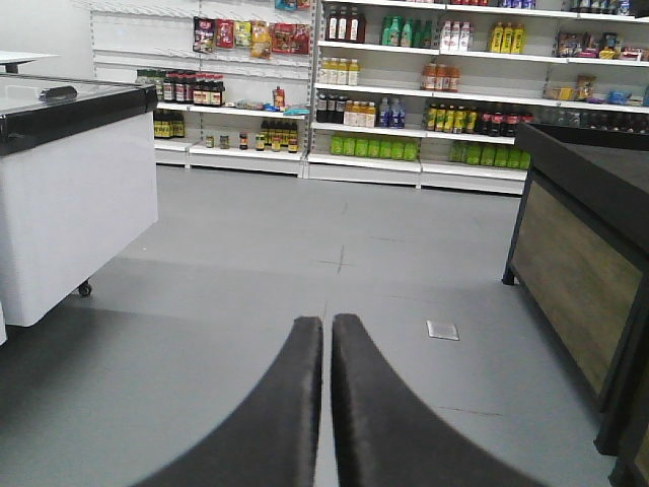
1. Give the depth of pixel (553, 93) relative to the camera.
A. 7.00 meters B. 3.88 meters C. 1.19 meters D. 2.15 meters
B. 3.88 meters
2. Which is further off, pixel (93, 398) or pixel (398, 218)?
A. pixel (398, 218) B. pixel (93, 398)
A. pixel (398, 218)
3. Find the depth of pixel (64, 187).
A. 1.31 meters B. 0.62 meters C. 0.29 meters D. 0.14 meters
A. 1.31 meters
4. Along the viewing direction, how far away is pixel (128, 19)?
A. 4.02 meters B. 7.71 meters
A. 4.02 meters
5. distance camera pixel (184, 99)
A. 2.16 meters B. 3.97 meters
B. 3.97 meters
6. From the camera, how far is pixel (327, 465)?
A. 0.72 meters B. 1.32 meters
B. 1.32 meters
